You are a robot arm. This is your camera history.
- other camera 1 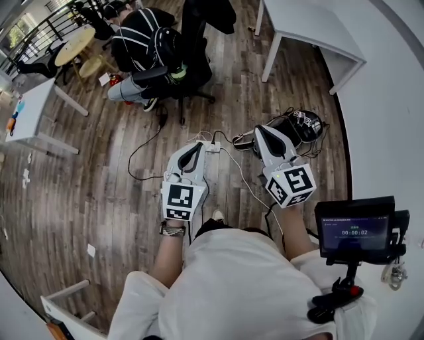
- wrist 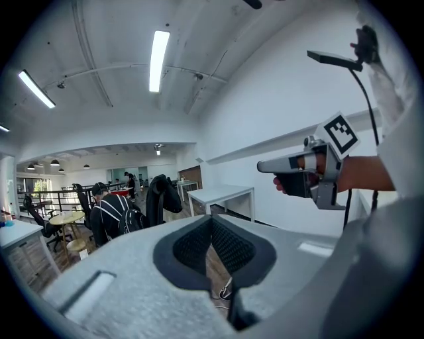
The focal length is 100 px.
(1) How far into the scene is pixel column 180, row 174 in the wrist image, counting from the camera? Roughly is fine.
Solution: Maybe 5.5 m.
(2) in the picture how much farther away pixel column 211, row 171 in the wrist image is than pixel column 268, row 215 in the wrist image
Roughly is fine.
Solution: Roughly 1.5 m farther from the camera.
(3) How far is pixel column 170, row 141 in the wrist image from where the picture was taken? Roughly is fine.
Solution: Roughly 2.8 m.
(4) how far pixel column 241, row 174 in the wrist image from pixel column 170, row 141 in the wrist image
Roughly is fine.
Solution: It's about 2.2 m.
